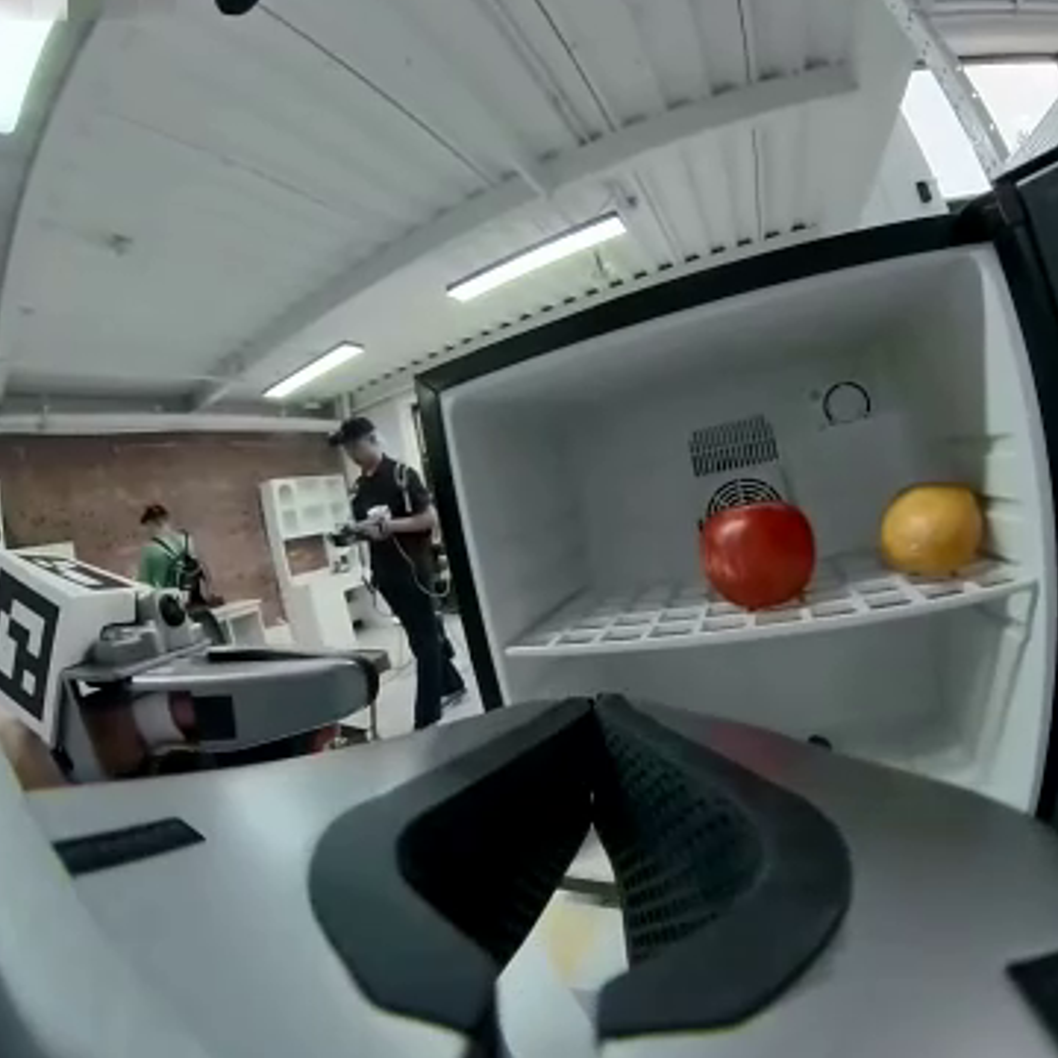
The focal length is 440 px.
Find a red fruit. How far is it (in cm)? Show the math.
Location: (759, 553)
Endpoints: (702, 567), (814, 545)
Size in the image = √((814 − 702)² + (567 − 545)²) = 114 px
True size ≈ 7.6 cm
Distance from the camera = focal length × true size ÷ size in the image = 440 × 7.6 ÷ 114 = 29.3 cm
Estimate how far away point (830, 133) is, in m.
2.075
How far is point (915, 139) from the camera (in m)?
2.776
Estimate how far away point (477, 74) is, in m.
1.434
